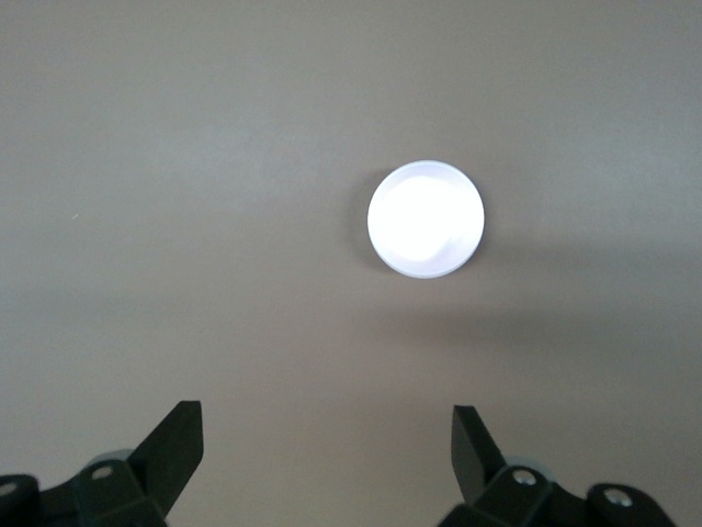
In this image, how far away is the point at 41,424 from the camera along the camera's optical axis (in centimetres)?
54.0

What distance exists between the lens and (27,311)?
0.521m

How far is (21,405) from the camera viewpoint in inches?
21.20

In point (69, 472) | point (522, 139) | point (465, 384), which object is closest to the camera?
point (522, 139)

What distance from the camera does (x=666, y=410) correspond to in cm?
48.8

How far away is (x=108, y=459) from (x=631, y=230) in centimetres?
52.0

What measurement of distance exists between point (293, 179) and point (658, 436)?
51.8 centimetres

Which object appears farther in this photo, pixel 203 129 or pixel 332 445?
pixel 332 445

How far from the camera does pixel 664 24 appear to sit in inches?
17.14

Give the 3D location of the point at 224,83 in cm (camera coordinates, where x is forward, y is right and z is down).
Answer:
(47.1, -14.5, -20.5)

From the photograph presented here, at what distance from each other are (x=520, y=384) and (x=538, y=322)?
0.077 metres

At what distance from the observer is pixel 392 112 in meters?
0.465

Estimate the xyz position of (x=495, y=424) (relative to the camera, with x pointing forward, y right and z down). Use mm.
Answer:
(502, 167, 185)

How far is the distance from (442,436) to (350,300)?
0.199 metres

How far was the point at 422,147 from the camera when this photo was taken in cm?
46.8

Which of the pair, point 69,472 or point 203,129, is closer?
point 203,129

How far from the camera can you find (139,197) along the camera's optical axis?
0.493 m

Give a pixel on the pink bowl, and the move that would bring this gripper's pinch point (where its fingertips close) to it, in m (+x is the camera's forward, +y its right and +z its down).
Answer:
(425, 220), offset (0.303, 0.088, -0.115)
